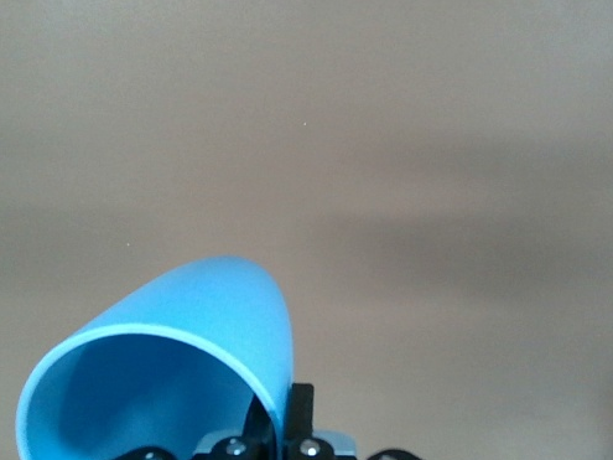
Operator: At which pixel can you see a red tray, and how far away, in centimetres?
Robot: This image doesn't seem to have a red tray in it.
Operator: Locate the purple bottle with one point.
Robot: There isn't a purple bottle in this view.
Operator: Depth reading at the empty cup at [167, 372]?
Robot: 21.0 centimeters
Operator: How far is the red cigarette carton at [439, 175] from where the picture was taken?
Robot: This photo doesn't show any red cigarette carton.
